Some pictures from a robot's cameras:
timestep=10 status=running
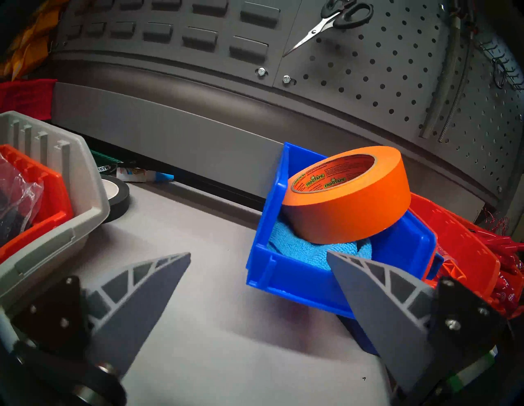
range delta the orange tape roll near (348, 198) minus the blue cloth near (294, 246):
-1 inch
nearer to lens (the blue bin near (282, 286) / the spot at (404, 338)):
the spot at (404, 338)
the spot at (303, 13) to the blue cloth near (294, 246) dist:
11 inches
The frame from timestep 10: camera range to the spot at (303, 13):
9 inches
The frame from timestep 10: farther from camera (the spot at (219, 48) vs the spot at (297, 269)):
the spot at (219, 48)
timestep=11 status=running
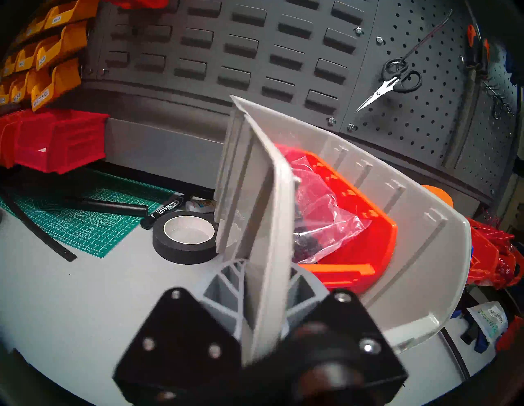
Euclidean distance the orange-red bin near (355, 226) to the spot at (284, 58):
11 inches
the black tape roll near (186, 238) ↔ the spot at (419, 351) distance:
15 inches
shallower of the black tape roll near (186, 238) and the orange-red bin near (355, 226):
the orange-red bin
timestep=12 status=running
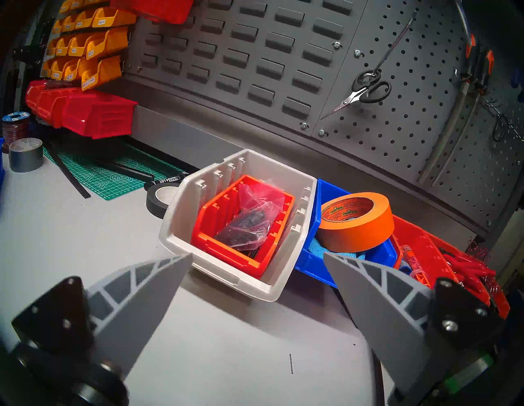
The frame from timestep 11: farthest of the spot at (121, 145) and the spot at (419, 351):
the spot at (121, 145)
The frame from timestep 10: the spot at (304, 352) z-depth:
7 inches
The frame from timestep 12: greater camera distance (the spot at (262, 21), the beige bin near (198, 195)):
the spot at (262, 21)
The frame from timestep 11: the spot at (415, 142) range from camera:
13 inches
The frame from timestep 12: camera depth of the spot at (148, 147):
23 inches
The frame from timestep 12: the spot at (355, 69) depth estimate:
12 inches
